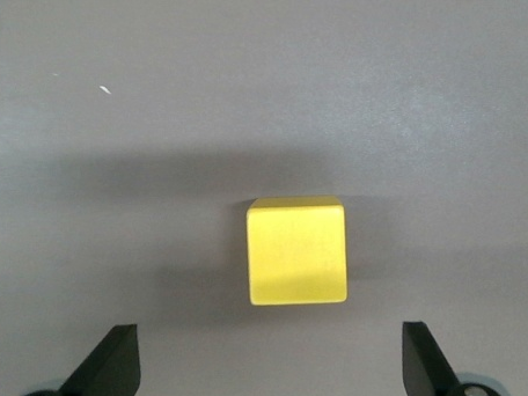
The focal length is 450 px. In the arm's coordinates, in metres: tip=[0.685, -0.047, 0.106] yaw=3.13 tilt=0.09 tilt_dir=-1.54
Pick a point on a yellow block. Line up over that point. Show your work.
Yellow block: pixel (298, 251)
Going straight down, the gripper lands at: (278, 283)
Gap right in the image ≈ 0.011 m
Gap up in the image ≈ 0.016 m
Image right, in the arm's axes = (cos(yaw), sin(yaw)) = (cos(3.13), sin(3.13)) = (-1.000, 0.012)
Image up, in the arm's axes = (-sin(yaw), cos(yaw)) = (-0.012, -1.000)
Move = gap right × image right + gap up × image up = 0.011 × (-1.000, 0.012) + 0.016 × (-0.012, -1.000) = (-0.011, -0.016) m
Goal = tip + move = (0.685, -0.047) + (-0.011, -0.016) = (0.674, -0.063) m
Distance to move = √((-0.011)² + (-0.016)²) = 0.019 m
Lined up to begin with (within 0.02 m)? 0.019 < 0.02, so yes
